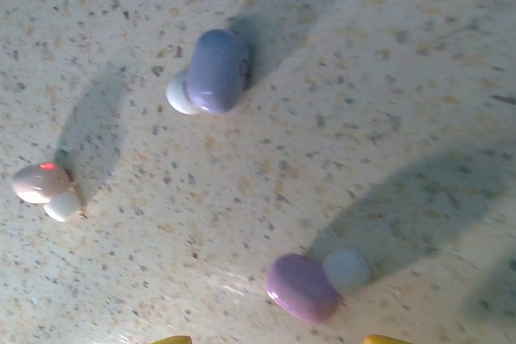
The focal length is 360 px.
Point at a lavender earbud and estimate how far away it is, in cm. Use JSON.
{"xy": [214, 72], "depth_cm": 9.1}
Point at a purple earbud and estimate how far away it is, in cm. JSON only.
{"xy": [306, 287], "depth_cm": 10.1}
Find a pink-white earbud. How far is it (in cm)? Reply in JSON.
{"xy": [45, 187], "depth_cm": 13.1}
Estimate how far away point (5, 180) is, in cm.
15.8
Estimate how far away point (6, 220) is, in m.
0.16
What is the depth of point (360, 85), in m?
0.09
